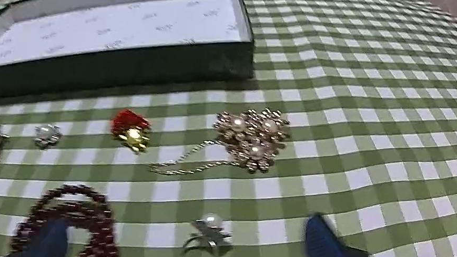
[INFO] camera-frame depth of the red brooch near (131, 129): 8.4 in
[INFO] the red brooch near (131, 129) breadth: 1.1 in
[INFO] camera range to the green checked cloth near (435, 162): 6.8 in
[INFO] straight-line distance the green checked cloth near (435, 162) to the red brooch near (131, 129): 8.4 in
